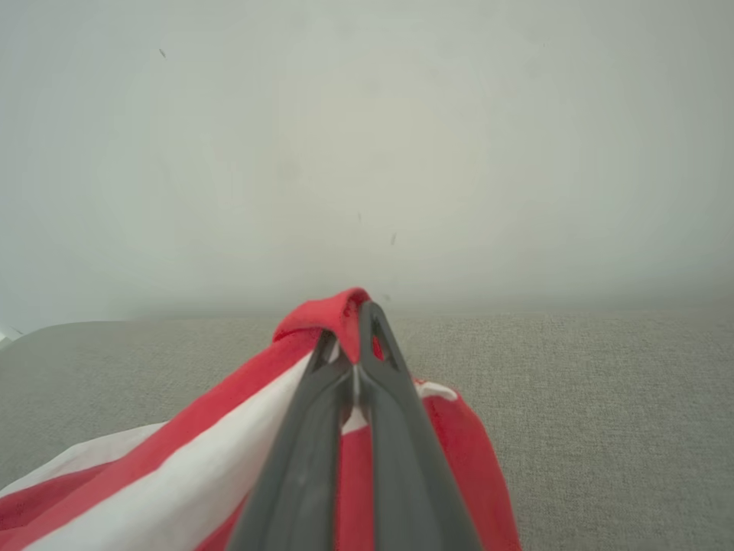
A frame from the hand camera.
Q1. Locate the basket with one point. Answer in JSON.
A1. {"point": null}

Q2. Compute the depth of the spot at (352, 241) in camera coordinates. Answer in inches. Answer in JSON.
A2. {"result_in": 17.5}

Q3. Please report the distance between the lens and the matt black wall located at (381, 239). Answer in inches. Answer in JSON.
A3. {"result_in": null}

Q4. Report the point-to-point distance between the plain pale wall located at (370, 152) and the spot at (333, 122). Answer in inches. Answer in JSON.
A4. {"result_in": 1.8}

